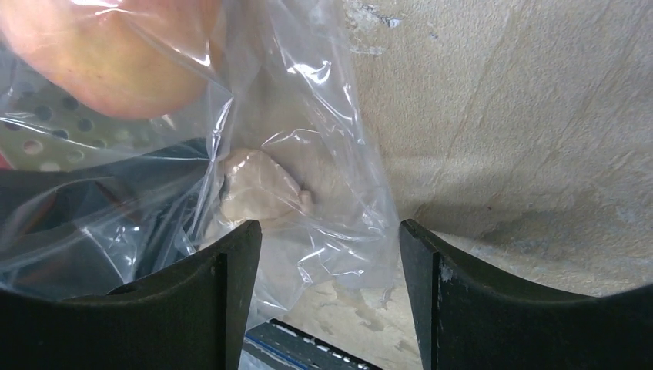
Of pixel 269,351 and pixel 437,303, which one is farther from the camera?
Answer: pixel 269,351
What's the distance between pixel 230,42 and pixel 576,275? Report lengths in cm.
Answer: 15.9
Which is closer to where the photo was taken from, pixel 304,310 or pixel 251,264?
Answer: pixel 251,264
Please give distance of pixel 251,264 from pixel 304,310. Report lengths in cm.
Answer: 16.7
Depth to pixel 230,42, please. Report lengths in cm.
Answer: 13.2
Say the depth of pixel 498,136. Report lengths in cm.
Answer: 10.9
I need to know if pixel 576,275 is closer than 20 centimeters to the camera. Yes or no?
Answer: yes
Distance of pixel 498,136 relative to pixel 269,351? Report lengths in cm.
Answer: 37.7
